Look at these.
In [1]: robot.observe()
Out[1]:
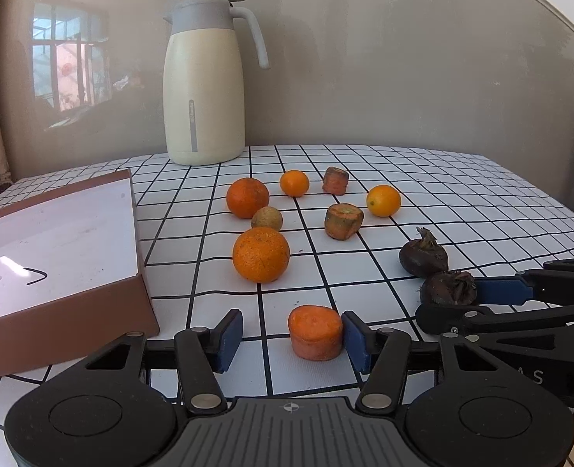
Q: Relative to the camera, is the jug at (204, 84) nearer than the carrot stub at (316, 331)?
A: Nope
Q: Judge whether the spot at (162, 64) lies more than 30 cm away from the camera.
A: Yep
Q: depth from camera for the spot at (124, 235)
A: 25.4 cm
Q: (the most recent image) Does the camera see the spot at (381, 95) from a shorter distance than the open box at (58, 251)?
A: Nope
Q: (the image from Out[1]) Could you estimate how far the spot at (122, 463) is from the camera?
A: 3.4 cm
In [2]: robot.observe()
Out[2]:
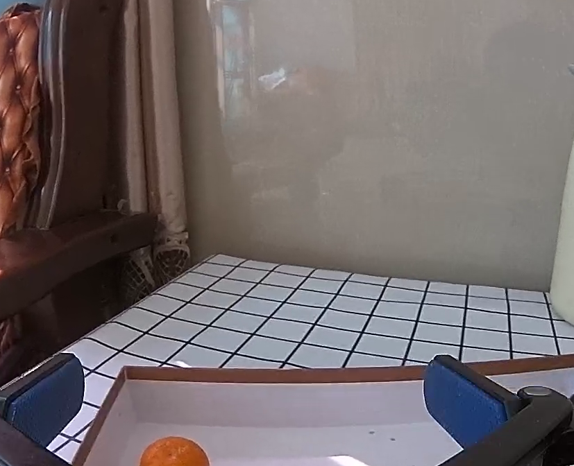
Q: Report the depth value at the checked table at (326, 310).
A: 53.2 cm
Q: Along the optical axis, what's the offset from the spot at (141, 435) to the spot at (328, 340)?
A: 15.0 cm
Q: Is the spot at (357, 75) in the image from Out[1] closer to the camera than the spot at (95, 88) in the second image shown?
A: Yep
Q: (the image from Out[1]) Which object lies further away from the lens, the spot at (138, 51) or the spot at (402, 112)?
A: The spot at (402, 112)
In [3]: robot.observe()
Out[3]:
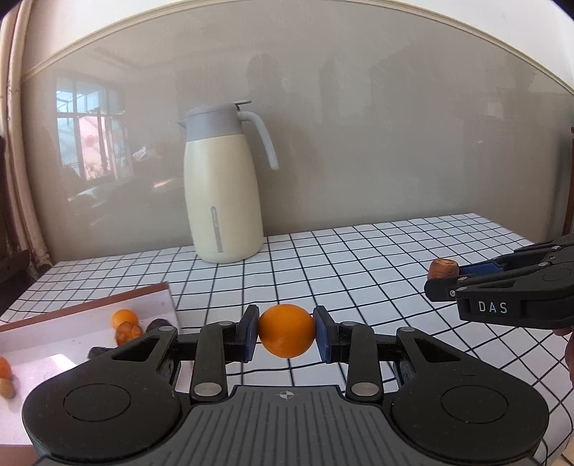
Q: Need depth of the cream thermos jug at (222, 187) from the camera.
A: 41.3 cm
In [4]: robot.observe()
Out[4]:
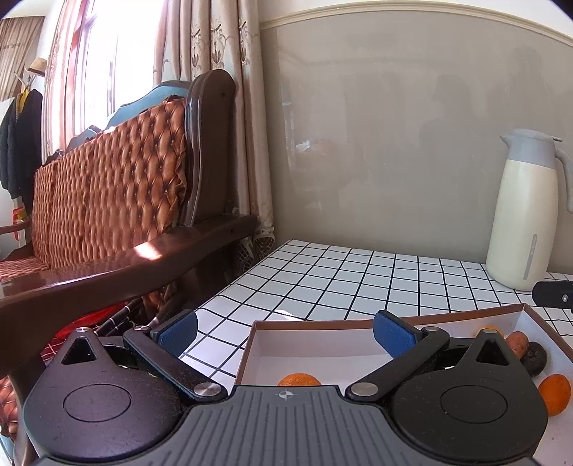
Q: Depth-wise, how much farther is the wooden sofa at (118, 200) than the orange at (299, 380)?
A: 38.4 cm
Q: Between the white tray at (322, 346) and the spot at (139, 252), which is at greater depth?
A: The spot at (139, 252)
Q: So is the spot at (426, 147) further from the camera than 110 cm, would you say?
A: Nope
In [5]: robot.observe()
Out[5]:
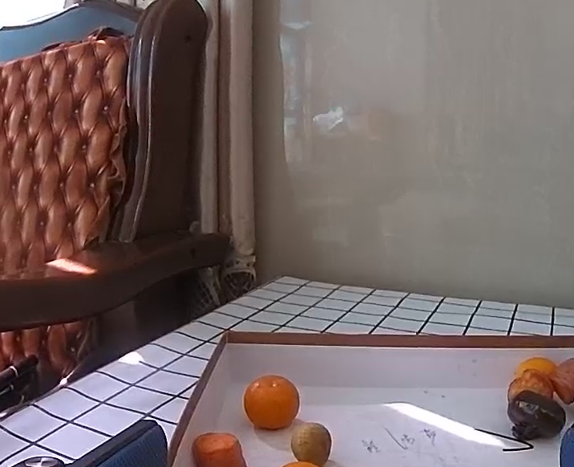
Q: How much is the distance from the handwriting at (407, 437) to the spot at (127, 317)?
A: 42.5 cm
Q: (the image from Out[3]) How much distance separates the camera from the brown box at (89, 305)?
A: 27.5 cm
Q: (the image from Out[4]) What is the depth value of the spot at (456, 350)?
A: 7.9 cm
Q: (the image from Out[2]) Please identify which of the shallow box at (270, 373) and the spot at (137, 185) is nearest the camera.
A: The shallow box at (270, 373)
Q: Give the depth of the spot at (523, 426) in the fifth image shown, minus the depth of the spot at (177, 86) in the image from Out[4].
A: -15.8 cm
